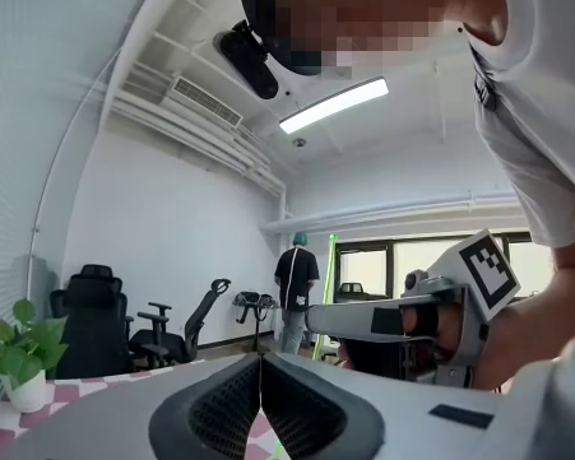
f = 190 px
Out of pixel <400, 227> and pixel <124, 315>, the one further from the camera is pixel <400, 227>.
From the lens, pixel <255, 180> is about 315 cm away.
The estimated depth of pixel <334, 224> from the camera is 298 cm.
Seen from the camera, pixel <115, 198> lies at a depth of 161 cm.
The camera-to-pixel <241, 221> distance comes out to 312 cm.
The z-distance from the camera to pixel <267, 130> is 269 cm.
